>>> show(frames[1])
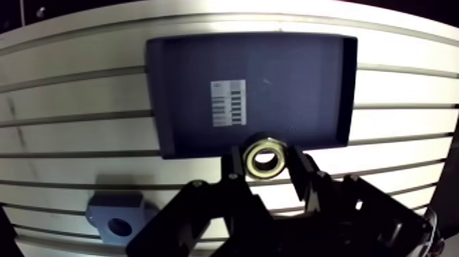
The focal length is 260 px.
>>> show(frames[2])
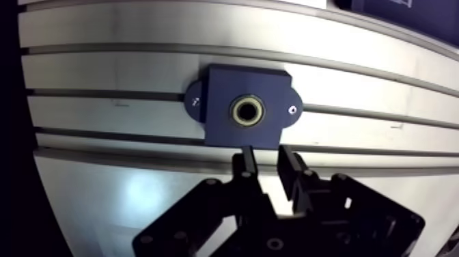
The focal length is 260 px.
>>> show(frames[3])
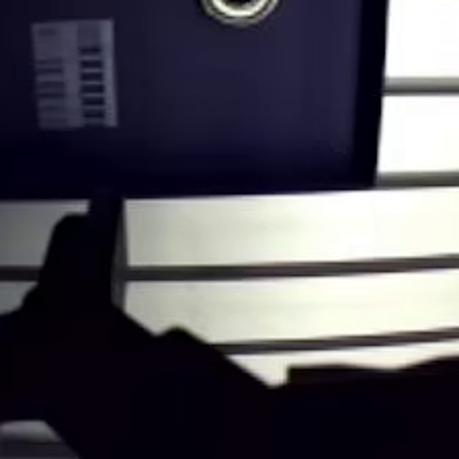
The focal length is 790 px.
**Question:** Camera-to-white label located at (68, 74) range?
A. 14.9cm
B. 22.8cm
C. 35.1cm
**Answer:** C.

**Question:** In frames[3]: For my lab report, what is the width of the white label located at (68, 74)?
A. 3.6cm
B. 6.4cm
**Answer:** A.

